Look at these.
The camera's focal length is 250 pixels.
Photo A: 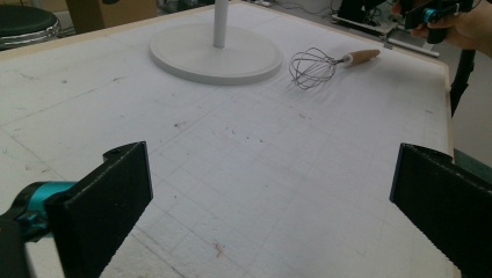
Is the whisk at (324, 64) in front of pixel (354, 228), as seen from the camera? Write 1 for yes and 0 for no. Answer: 0
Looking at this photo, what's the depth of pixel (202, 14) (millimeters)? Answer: 556 millimetres.
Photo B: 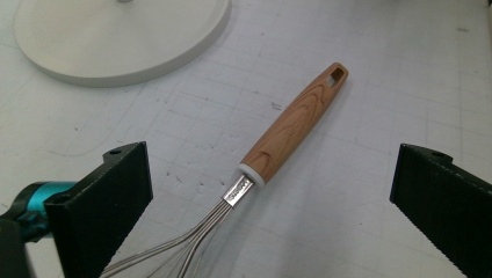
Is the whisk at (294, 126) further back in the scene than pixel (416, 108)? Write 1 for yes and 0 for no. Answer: 0
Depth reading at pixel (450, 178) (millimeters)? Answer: 70 millimetres.
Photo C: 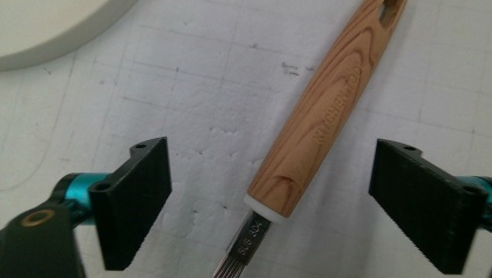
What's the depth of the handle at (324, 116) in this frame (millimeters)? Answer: 100 millimetres.
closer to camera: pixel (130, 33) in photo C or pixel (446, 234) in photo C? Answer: Pixel (446, 234) in photo C.
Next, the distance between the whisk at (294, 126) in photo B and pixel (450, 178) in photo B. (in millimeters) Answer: 102 millimetres.
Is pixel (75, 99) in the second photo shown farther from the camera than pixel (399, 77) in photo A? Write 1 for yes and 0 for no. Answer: 0
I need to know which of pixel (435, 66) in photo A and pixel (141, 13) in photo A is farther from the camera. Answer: Pixel (141, 13) in photo A.
